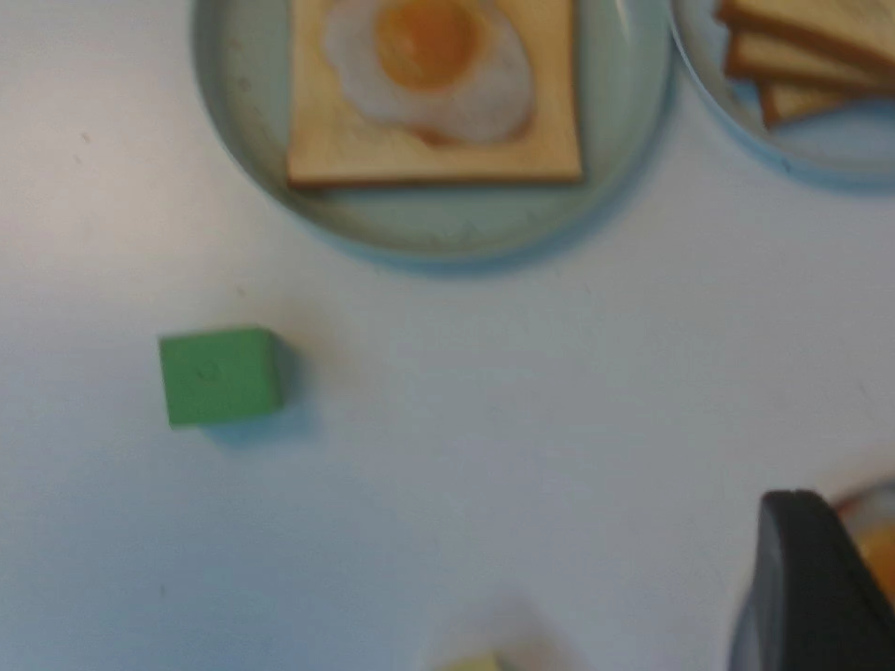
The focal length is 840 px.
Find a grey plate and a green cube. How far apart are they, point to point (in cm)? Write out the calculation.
Grey plate: at (430, 222), depth ≈ 35.1 cm
Green cube: at (222, 385), depth ≈ 30.4 cm
Gap in the image plane ≈ 9.4 cm
Depth gap = 35.1 - 30.4 = 4.7 cm
Total distance = √(gap in the image plane² + depth gap²) = √(9.4² + 4.7²) = 10.5 cm
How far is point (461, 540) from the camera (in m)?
0.351
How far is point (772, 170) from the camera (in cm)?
38.1
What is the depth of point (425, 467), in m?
0.350
